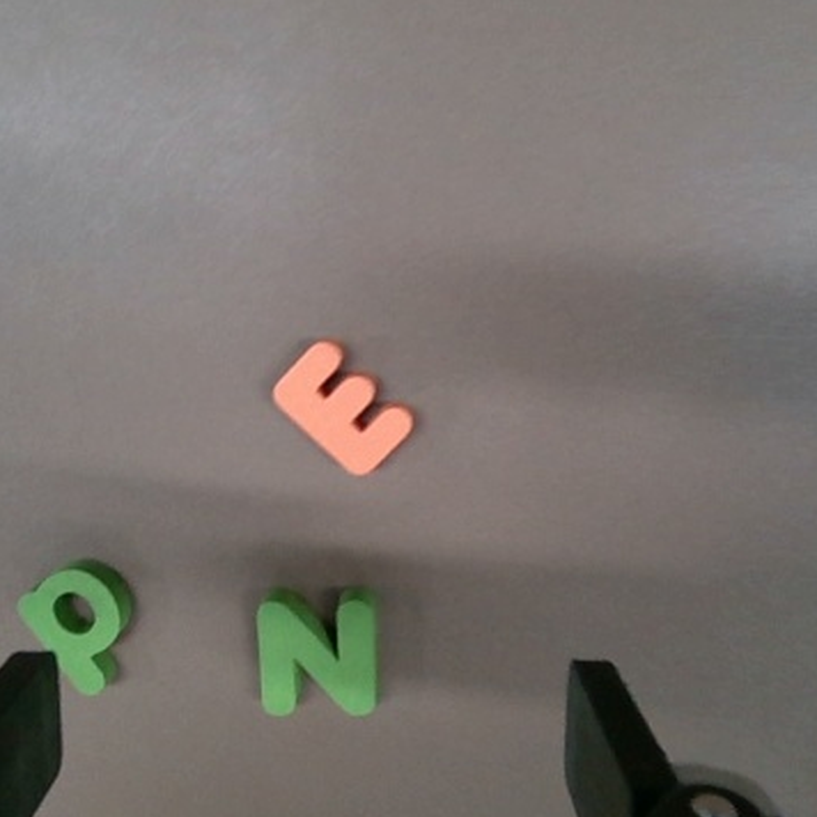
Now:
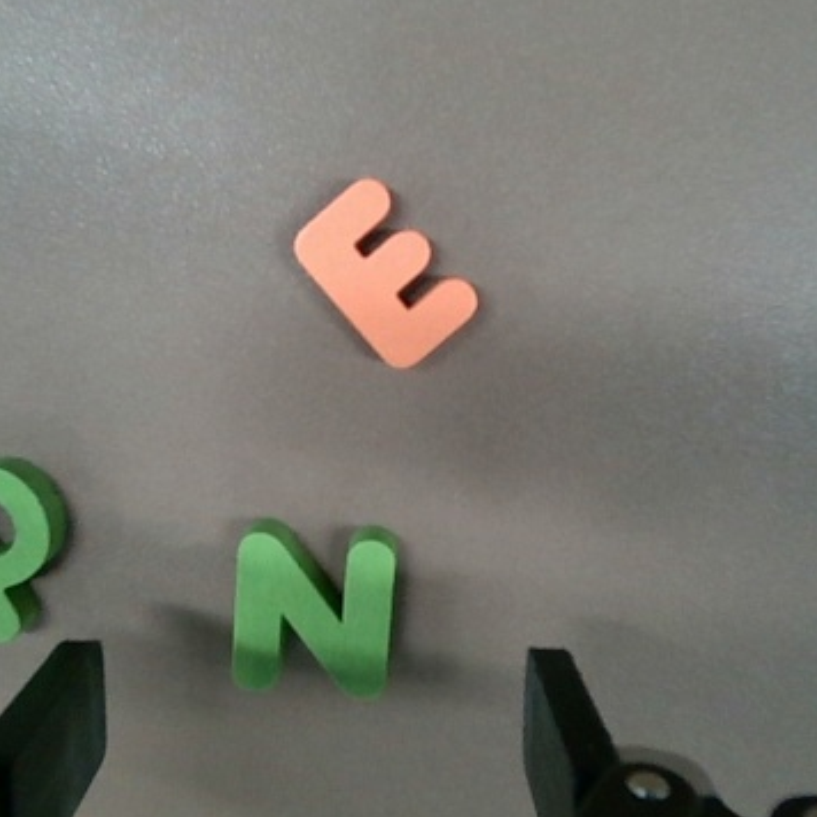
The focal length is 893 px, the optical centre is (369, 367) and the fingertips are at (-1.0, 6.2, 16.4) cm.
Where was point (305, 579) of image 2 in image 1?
[308, 631]
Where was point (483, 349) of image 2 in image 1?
[422, 453]
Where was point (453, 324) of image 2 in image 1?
[397, 439]
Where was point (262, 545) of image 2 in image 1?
[273, 609]
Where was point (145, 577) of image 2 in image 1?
[193, 638]
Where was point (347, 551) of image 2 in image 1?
[337, 609]
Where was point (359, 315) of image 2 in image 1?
[326, 440]
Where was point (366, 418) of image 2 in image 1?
[341, 511]
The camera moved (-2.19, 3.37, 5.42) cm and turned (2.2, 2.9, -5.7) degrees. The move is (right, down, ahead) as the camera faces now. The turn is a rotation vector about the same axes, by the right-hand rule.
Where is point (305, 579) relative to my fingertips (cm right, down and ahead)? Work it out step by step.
In image 1: (308, 631)
Lens distortion: small
Without the rotation = (308, 631) rotated by (-2.2, -2.9, 5.7) degrees = (233, 660)
Parallax in y = 660 - 579 = 81 px
Pixels from centre = 660 - 367 = 293 px
Depth = (focal length * move down - pixels from centre * move ahead) / parallax = (893 * 3.37 - 293 * 5.42) / 81 = (3009.41 - 1588.06) / 81 = 1421.35 / 81 = 17.5 cm
Right of the camera = (x - centre x) * depth / focal length = (305 - 369) * 17.5 / 893 = -1.3 cm
Down from the camera = (y - centre y) * depth / focal length = (579 - 367) * 17.5 / 893 = 4.2 cm
From the fingertips = (right, down, depth) - fingertips = (-1.3, 4.2, 17.5) - (-1.0, 6.2, 16.4) = (-0.3, -2.0, 1.1) cm
Would the fingertips close on that exact spot? no
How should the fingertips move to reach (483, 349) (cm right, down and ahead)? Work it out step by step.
In image 1: (422, 453)
Lens distortion: small
Without the rotation = (422, 453) rotated by (-2.2, -2.9, 5.7) degrees = (366, 490)
Parallax in y = 490 - 349 = 141 px
Pixels from centre = 490 - 367 = 123 px
Depth = (focal length * move down - pixels from centre * move ahead) / parallax = (893 * 3.37 - 123 * 5.42) / 141 = (3009.41 - 666.66) / 141 = 2342.75 / 141 = 16.6 cm
Right of the camera = (x - centre x) * depth / focal length = (483 - 369) * 16.6 / 893 = 2.1 cm
Down from the camera = (y - centre y) * depth / focal length = (349 - 367) * 16.6 / 893 = -0.3 cm
From the fingertips = (right, down, depth) - fingertips = (2.1, -0.3, 16.6) - (-1.0, 6.2, 16.4) = (3.1, -6.5, 0.2) cm
Would the fingertips close on that exact spot? no
